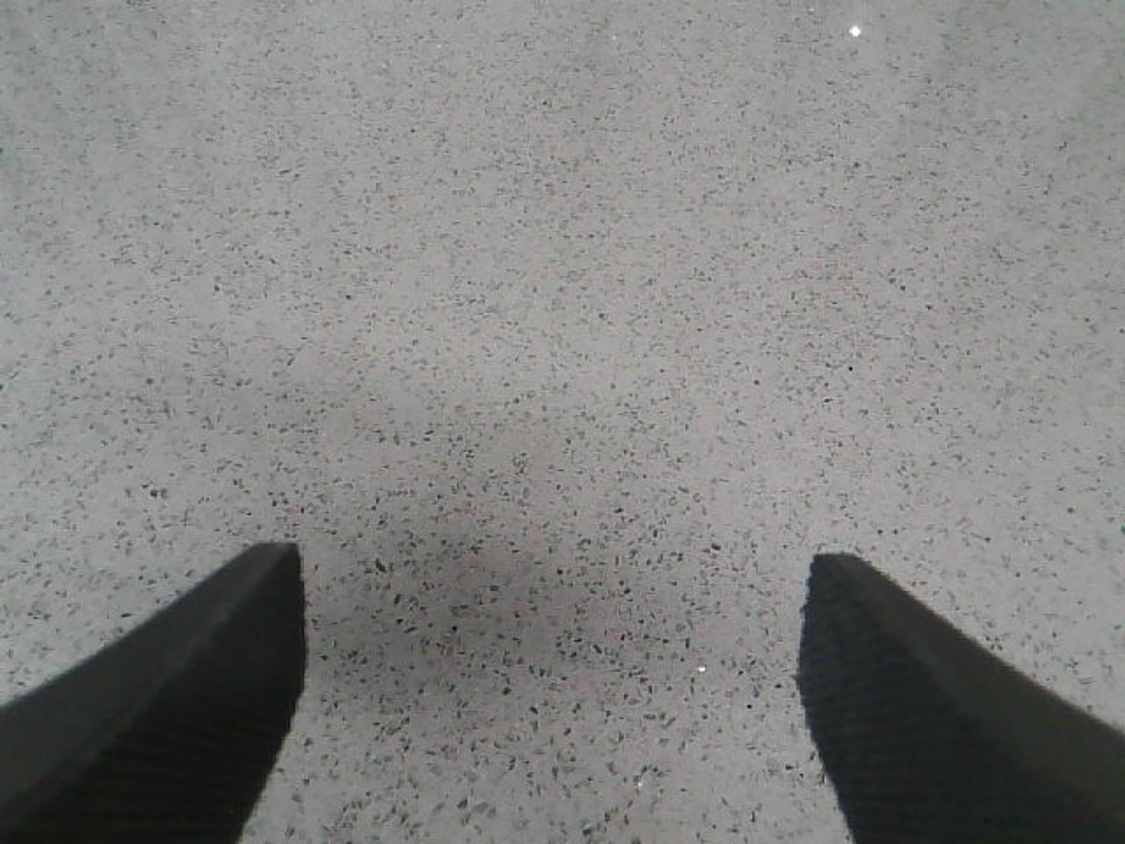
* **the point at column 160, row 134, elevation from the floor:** 0.00 m
